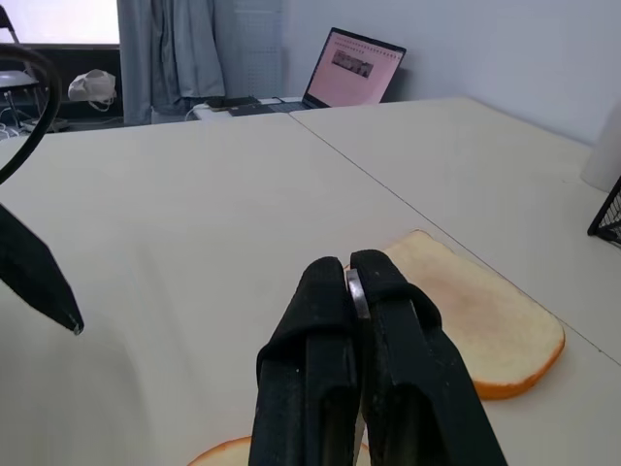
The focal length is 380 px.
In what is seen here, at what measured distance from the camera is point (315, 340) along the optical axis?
64mm

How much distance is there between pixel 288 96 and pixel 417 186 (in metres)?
0.95

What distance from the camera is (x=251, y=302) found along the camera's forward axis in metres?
0.26

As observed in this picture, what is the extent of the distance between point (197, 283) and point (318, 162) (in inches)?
9.51

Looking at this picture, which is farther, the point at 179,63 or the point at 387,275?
the point at 179,63

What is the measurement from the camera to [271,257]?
29.9cm

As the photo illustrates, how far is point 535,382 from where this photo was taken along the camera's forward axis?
0.714ft

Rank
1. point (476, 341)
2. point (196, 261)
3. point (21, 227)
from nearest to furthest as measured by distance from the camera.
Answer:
point (21, 227)
point (476, 341)
point (196, 261)

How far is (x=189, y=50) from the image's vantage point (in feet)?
3.46

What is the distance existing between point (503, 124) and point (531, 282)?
439mm

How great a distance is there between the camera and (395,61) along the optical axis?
0.83m

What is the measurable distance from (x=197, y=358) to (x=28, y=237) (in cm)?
10.6

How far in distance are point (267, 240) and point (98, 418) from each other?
172 millimetres

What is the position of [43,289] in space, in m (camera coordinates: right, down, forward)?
(-0.108, 0.023, 0.155)

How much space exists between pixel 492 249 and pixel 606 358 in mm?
116

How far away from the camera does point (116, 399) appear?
0.19m

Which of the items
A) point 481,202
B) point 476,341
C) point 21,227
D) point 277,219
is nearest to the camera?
point 21,227

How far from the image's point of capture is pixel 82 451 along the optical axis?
0.17 m

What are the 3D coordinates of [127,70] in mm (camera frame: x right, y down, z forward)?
(-495, -455, 1049)

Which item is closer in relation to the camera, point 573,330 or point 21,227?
point 21,227

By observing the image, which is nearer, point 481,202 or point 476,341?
point 476,341

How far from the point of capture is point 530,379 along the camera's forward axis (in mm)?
212

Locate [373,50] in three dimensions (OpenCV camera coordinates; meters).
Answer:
(0.154, -0.424, 0.880)
